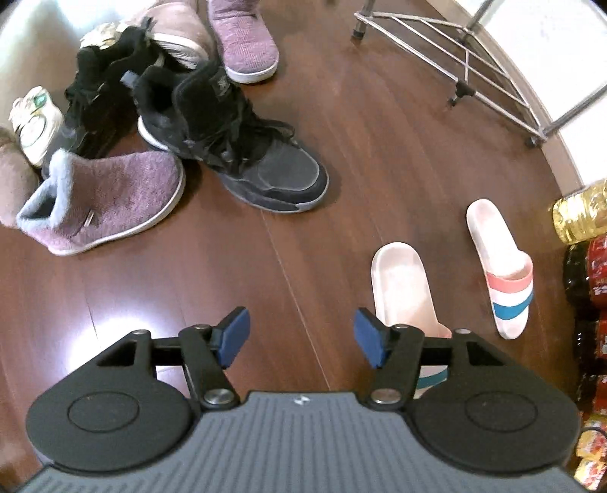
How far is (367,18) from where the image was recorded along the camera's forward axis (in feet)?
1.39

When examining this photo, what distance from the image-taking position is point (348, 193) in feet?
1.30

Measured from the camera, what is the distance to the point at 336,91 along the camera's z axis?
435 mm

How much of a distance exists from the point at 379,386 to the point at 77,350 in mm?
435

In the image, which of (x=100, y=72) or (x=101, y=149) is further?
(x=101, y=149)

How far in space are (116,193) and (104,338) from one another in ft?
0.65

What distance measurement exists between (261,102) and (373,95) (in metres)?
0.20

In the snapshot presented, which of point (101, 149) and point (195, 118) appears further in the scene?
point (101, 149)

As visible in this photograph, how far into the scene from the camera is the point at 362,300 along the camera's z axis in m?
0.37

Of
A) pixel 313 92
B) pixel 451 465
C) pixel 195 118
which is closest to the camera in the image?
pixel 451 465

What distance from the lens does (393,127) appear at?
0.44 metres

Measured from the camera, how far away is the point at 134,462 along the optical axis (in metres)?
0.03

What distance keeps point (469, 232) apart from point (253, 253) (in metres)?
0.35

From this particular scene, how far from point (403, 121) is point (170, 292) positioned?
457mm

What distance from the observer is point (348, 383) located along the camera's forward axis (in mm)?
344

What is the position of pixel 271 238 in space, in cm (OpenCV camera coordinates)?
(-4.4, -1.3, 36.9)

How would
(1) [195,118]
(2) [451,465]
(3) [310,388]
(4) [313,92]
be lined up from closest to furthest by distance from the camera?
(2) [451,465]
(1) [195,118]
(3) [310,388]
(4) [313,92]

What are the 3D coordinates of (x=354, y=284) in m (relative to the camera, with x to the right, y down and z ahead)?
(0.065, 0.047, 0.372)

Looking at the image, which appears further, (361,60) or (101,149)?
(361,60)

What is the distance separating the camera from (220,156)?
0.29m

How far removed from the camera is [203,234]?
357 millimetres

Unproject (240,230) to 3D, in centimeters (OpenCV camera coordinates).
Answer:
(-8.4, -2.4, 36.5)

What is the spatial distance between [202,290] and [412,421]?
1.081 feet
